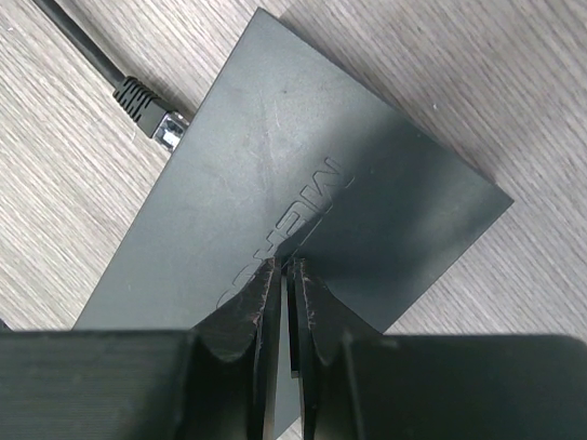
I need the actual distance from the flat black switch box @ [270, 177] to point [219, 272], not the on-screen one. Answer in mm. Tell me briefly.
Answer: 42 millimeters or so.
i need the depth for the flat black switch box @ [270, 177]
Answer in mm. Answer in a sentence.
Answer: The flat black switch box @ [270, 177] sits about 143 millimeters away.
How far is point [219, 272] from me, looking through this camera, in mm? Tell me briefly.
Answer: Approximately 159 millimeters.
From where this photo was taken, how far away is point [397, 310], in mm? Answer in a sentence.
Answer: It's roughly 148 millimeters from the lens.
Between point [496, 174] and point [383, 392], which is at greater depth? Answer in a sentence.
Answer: Point [496, 174] is farther.
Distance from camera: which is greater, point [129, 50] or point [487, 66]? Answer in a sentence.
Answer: Point [129, 50] sits farther back.
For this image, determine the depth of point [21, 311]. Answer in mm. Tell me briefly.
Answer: 220 millimeters from the camera.
